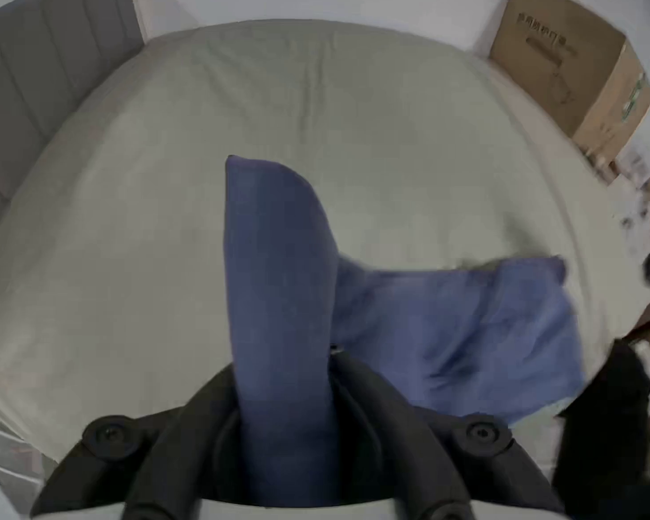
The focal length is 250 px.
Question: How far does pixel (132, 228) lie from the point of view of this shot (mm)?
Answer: Estimated at 220mm.

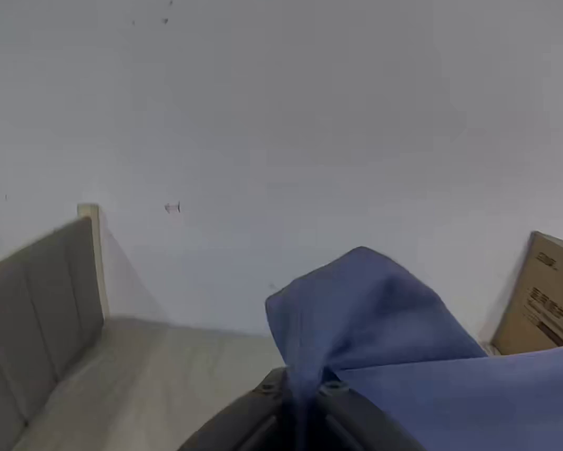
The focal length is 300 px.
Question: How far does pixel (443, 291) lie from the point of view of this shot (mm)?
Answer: Estimated at 917mm.

